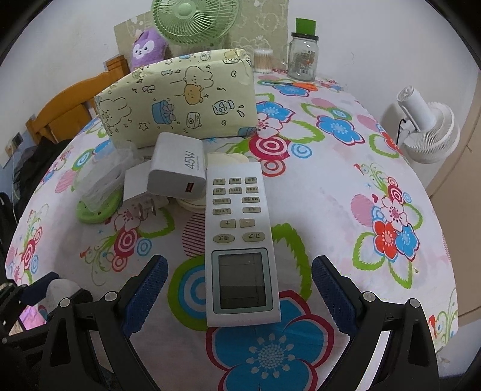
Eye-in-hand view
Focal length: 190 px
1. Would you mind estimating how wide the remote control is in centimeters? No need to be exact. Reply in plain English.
Looks like 4 cm.
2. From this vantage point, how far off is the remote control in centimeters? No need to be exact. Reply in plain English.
It's roughly 12 cm from the lens.
